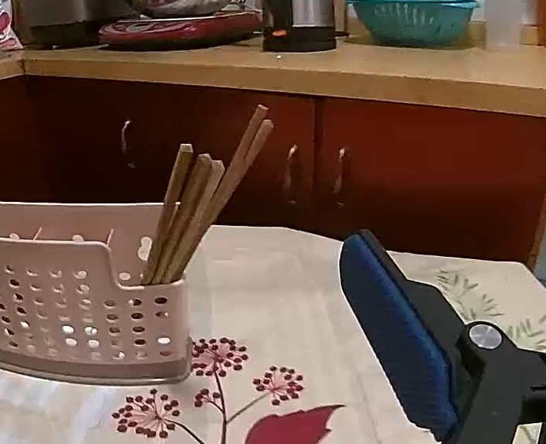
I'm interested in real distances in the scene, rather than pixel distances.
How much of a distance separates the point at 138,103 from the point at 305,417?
0.684 metres

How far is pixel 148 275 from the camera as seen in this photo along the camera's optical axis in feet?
1.105

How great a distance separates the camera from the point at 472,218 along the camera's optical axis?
27.06 inches

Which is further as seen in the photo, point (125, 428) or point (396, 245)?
point (396, 245)

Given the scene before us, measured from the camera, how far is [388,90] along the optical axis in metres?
0.643

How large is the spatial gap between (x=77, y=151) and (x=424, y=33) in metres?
0.785

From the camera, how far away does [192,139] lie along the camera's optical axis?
0.833 metres

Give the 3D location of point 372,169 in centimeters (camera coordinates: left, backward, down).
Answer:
(-15.3, -72.0, -7.5)

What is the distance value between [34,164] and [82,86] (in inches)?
11.51

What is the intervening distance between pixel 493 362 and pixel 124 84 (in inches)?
34.88

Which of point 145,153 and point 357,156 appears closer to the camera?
point 357,156

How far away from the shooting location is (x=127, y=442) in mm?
328

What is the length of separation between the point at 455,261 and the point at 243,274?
10.29 inches

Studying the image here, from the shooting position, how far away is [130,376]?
15.05 inches

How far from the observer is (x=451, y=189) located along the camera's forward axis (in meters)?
0.683

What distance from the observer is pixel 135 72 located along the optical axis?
2.699 feet

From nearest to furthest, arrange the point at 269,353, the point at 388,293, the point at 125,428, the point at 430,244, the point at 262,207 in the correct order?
the point at 388,293 < the point at 125,428 < the point at 269,353 < the point at 430,244 < the point at 262,207

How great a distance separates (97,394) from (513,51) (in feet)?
3.055

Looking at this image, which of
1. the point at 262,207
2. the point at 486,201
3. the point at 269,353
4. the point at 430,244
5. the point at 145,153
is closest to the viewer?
the point at 269,353

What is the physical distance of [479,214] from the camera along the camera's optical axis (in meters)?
0.681

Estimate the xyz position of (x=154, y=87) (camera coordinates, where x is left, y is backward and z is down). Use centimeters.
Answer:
(21.4, -82.1, -24.4)

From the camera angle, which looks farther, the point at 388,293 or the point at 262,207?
the point at 262,207

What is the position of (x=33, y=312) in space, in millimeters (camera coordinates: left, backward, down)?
(182, -341, 80)
